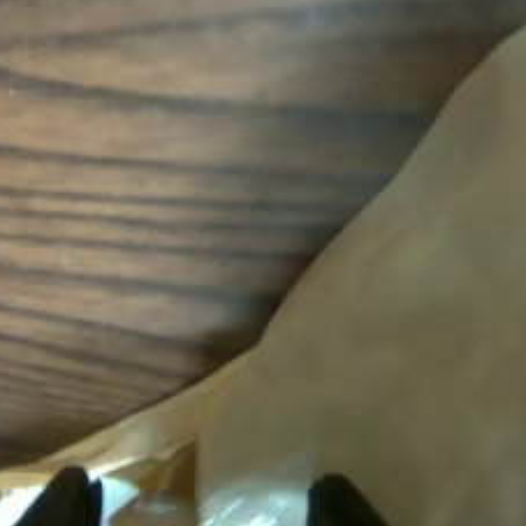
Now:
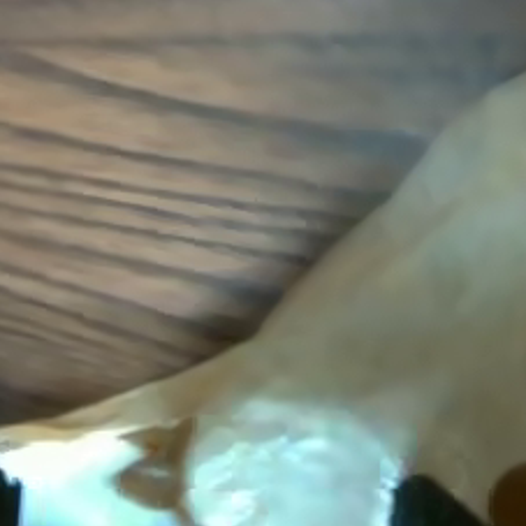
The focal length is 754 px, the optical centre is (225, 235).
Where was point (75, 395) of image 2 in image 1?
[54, 435]
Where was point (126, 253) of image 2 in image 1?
[100, 271]
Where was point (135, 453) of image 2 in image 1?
[130, 489]
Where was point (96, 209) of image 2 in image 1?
[63, 226]
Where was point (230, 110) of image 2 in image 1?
[206, 100]
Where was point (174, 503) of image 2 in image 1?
out of view
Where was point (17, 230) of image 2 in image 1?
out of view
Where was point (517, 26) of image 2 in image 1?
out of view
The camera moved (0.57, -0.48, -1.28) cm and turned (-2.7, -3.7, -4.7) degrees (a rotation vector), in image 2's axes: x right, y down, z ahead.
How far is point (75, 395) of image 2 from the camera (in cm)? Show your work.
In image 1: (54, 435)
Lens distortion: small
Without the rotation = (54, 435) rotated by (2.7, 3.7, 4.7) degrees = (92, 383)
Disparity in x = 92 − 75 = 17 px
Pixels from centre = 92 − 225 = -133 px
Depth = (focal length × move right − pixels from centre × move ahead) ÷ disparity = (754 × 0.57 − (-133) × (-1.28)) ÷ 17 = (429.78 − 170.24) ÷ 17 = 259.54 ÷ 17 = 15.3 cm
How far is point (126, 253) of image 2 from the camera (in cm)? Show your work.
In image 1: (100, 271)
Lens distortion: small
Without the rotation = (100, 271) rotated by (2.7, 3.7, 4.7) degrees = (149, 227)
Disparity in y = 227 − 253 = -26 px
Pixels from centre = 227 − 235 = -8 px
Depth = (focal length × move down − pixels from centre × move ahead) ÷ disparity = (754 × (-0.48) − (-8) × (-1.28)) ÷ (-26) = (-361.92 − 10.24) ÷ (-26) = -372.16 ÷ (-26) = 14.3 cm
